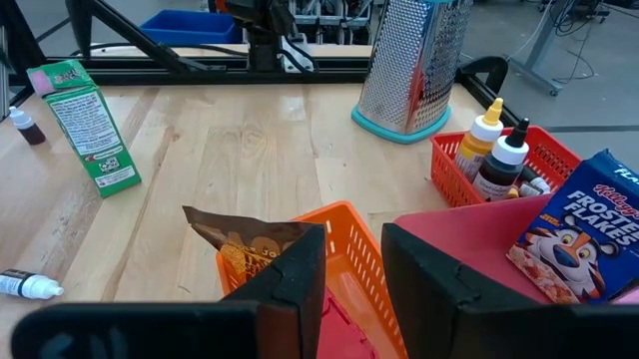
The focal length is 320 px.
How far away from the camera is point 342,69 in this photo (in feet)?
1.90

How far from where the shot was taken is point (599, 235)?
0.23 m

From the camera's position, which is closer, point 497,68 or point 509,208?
point 509,208

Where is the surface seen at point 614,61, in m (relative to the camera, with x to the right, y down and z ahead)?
(2.797, -1.146, 3.064)

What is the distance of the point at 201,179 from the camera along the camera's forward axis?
0.38 m

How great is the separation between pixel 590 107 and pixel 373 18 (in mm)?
1780

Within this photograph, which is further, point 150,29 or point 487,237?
point 150,29

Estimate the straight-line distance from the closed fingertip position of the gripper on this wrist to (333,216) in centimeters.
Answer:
15.9

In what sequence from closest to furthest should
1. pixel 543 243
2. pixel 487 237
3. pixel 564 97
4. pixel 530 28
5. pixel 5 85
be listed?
1. pixel 543 243
2. pixel 487 237
3. pixel 5 85
4. pixel 564 97
5. pixel 530 28

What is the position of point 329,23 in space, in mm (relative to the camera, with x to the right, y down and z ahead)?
(53, -973, 1985)

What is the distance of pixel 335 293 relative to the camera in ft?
0.91

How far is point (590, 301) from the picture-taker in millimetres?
249

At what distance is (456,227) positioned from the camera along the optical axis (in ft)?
0.93

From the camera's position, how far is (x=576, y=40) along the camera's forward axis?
327.7 centimetres

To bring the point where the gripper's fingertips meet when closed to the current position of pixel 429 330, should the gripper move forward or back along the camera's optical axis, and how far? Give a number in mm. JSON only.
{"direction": "back", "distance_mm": 39}

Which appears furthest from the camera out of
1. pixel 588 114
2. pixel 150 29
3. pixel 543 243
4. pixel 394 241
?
pixel 588 114

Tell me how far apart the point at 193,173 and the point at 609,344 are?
1.299 feet

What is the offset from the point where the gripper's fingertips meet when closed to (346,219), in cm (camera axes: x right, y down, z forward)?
(1.1, 1.3, 15.9)

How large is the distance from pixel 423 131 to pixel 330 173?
0.522ft

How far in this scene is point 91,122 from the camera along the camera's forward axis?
0.29 metres

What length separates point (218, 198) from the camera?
356 mm

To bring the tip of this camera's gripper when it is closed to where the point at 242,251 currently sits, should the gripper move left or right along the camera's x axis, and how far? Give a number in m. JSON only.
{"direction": "left", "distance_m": 0.059}

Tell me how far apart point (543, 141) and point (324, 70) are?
354 mm

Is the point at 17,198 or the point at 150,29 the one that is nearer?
the point at 17,198

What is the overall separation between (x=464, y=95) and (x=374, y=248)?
0.44 m

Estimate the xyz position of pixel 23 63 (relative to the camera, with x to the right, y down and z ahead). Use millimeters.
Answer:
(-454, -180, 489)

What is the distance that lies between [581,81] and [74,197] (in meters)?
3.53
